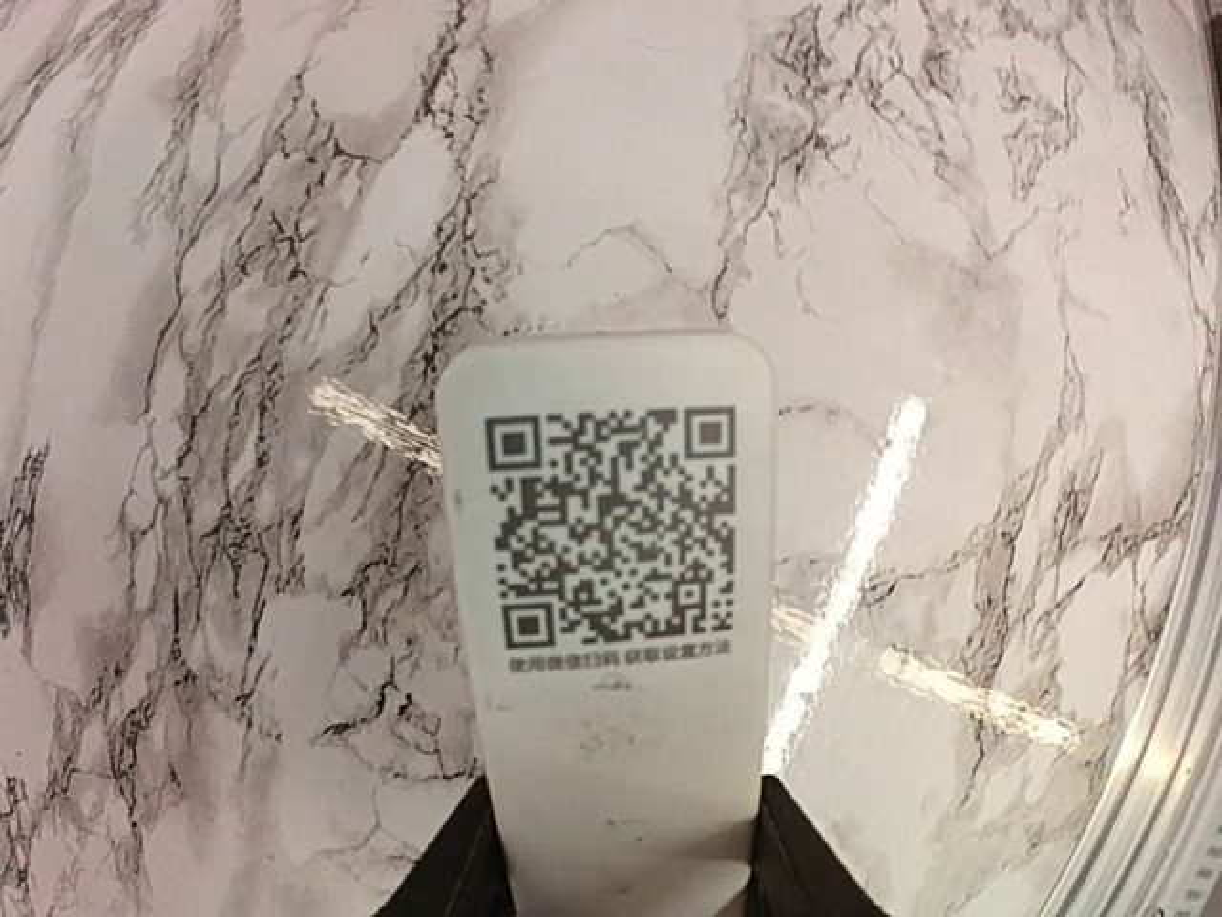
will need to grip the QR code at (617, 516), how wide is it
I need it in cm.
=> 2.5 cm
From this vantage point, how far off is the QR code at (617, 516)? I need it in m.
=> 0.066 m
